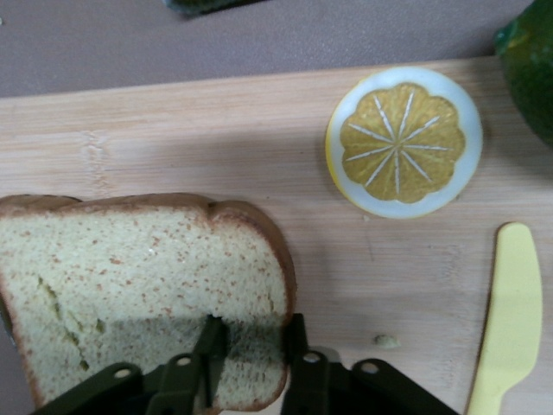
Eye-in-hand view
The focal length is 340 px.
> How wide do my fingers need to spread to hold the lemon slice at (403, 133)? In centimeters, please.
The lemon slice at (403, 133): about 5.8 centimeters.
